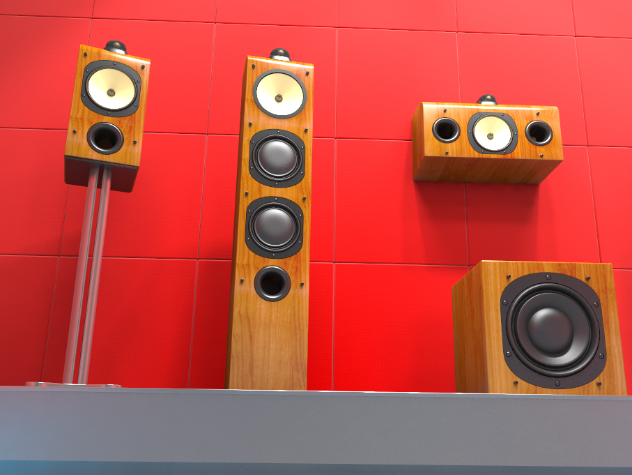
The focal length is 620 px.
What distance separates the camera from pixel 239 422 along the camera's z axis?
1.35 meters

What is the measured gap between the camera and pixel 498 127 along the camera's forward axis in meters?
2.20

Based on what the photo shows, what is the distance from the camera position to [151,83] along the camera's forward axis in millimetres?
2465

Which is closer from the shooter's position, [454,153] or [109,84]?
[109,84]

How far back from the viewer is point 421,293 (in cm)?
225

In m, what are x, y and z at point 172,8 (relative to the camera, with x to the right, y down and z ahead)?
(-0.59, -0.94, 2.57)

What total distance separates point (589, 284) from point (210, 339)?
49.4 inches

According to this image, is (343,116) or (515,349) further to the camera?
(343,116)

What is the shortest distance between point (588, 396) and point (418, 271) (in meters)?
0.95

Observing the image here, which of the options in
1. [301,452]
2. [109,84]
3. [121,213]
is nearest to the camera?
[301,452]

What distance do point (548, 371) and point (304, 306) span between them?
25.9 inches

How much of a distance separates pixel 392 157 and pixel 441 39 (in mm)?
575

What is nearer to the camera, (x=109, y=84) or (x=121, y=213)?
(x=109, y=84)

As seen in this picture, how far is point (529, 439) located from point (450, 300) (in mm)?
915

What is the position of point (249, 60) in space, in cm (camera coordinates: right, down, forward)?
(-20, -53, 186)

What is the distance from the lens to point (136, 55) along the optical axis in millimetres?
2500

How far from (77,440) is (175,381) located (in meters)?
0.81

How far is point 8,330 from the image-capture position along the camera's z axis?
2.18 metres

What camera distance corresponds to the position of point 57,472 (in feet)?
4.92

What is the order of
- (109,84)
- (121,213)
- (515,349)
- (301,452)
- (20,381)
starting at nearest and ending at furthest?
1. (301,452)
2. (515,349)
3. (109,84)
4. (20,381)
5. (121,213)

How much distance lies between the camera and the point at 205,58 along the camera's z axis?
8.21ft

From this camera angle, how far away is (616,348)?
159 centimetres

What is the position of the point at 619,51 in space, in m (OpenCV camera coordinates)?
(1.27, -0.78, 2.56)
